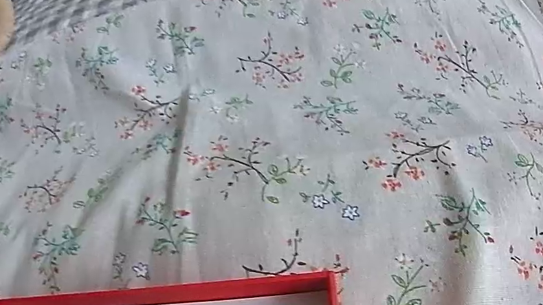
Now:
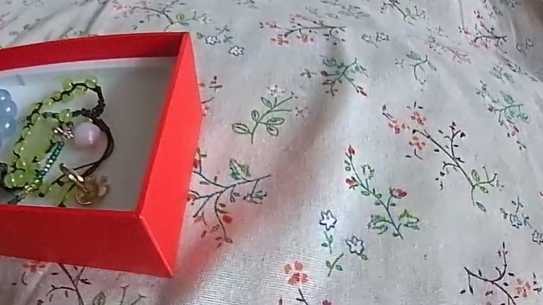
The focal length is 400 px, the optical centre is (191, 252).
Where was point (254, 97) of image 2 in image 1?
[385, 276]
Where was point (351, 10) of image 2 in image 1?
[439, 102]
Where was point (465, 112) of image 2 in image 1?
out of view
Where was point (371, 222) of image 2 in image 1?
out of view
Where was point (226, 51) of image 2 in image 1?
[339, 215]
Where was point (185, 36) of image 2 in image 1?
[331, 281]
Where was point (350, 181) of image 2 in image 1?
out of view
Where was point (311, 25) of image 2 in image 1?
[415, 150]
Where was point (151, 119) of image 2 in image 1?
out of view
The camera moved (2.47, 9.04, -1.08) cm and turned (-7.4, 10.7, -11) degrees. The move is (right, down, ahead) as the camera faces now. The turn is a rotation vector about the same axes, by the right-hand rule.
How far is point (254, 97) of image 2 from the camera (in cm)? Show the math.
Match in image 1: (385, 276)
Lens distortion: too large to triangulate
Depth ≈ 21.2 cm
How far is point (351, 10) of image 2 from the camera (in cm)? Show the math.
Match in image 1: (439, 102)
Lens distortion: too large to triangulate
Depth ≈ 26.5 cm
